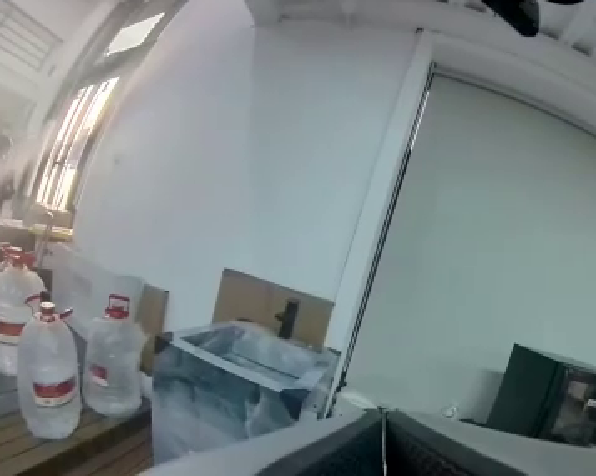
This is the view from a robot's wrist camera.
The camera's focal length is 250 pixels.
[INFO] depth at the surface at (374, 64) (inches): 53.8
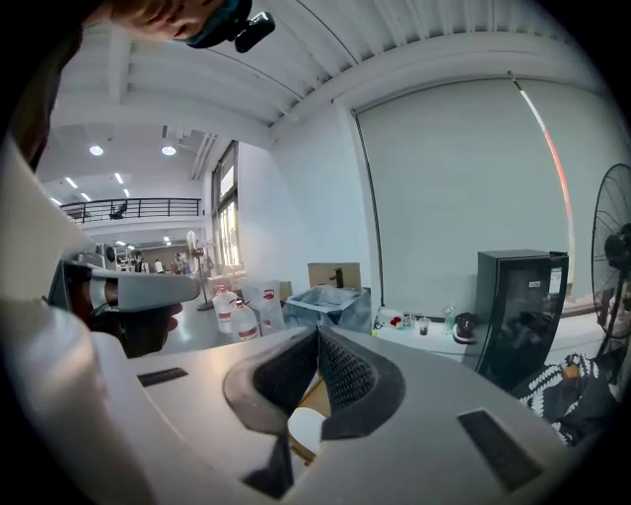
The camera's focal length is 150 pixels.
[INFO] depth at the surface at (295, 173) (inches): 64.6
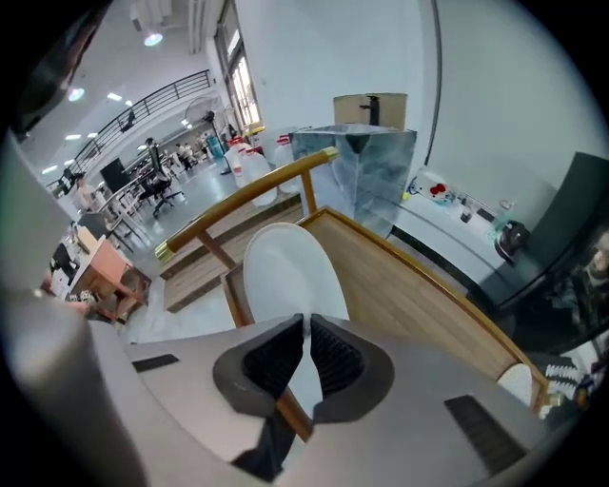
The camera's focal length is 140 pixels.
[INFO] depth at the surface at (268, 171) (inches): 48.7
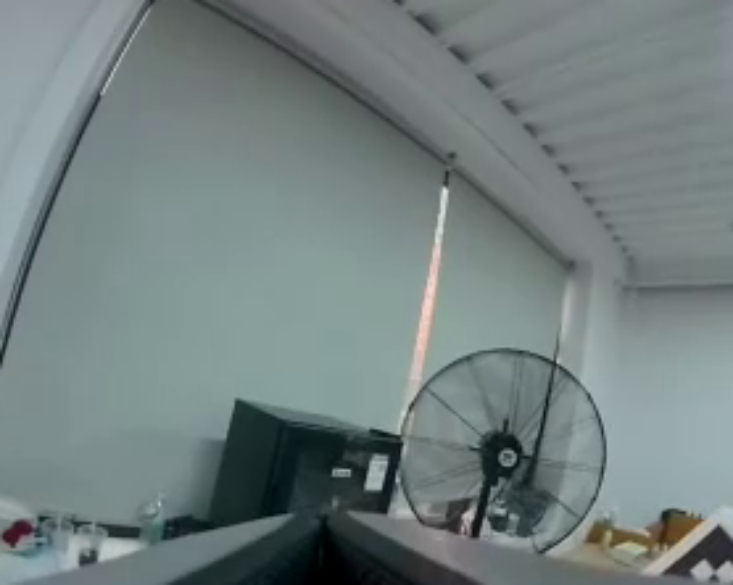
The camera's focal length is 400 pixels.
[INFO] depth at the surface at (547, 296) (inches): 126.8
